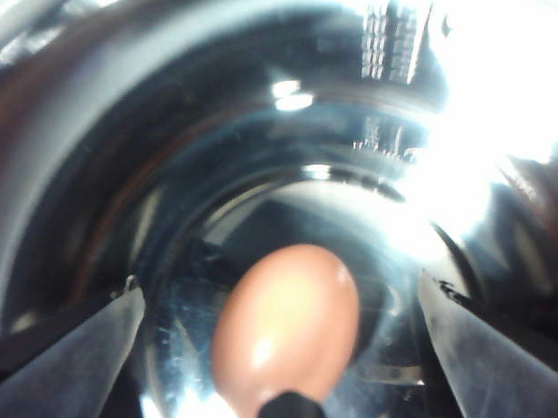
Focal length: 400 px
- How far off is the shiny steel pot at (214, 130) from whoever took this picture?
1: 0.086 m
2: 0.163 m
- 2
- The spot at pixel (329, 407) is how far from the camera?
1: 0.095 m
2: 0.164 m
- 2
- How far does the brown egg at (285, 328) lie from the point of view of this shot?
1: 0.080 m
2: 0.113 m
- 2
- Need depth of the spot at pixel (172, 396) from the camera.
1: 0.048 m
2: 0.089 m
3: 0.313 m
4: 0.167 m
- 4
- Estimate the real-world distance between the shiny steel pot at (214, 130) and the spot at pixel (116, 351).
1: 0.089 m
2: 0.186 m
- 1
